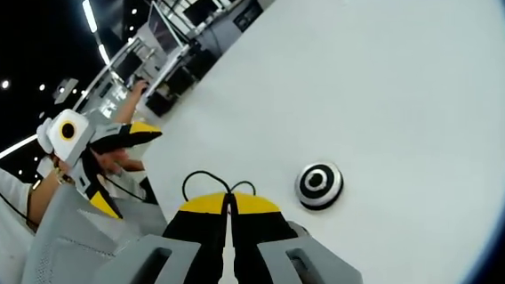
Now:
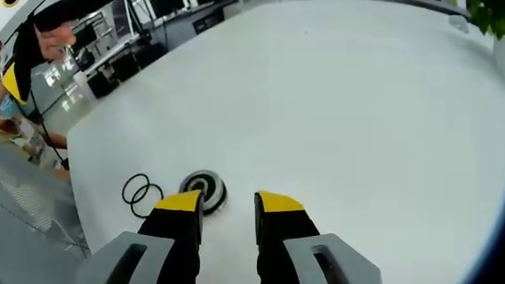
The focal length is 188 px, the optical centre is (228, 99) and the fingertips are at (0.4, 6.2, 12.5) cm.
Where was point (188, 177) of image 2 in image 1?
[301, 172]
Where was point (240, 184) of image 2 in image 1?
[354, 172]
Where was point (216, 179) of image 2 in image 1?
[334, 168]
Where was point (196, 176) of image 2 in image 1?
[312, 168]
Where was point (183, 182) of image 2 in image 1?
[297, 179]
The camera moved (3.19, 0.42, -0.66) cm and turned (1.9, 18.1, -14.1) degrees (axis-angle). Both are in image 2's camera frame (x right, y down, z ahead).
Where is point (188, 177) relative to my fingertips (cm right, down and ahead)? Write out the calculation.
Match in image 1: (301, 172)
Lens distortion: too large to triangulate
Estimated depth: about 16.4 cm
Right of the camera: about -3.9 cm
Down from the camera: about 7.3 cm
Offset = (right, down, depth) - fingertips = (-3.9, 7.3, 16.4) - (0.4, 6.2, 12.5) = (-4.3, 1.1, 3.9) cm
Between the fingers? no
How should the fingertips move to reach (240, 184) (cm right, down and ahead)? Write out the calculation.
Match in image 1: (354, 172)
Lens distortion: too large to triangulate
Estimated depth: about 16.1 cm
Right of the camera: about 1.1 cm
Down from the camera: about 7.8 cm
Offset = (right, down, depth) - fingertips = (1.1, 7.8, 16.1) - (0.4, 6.2, 12.5) = (0.7, 1.6, 3.6) cm
Between the fingers? no
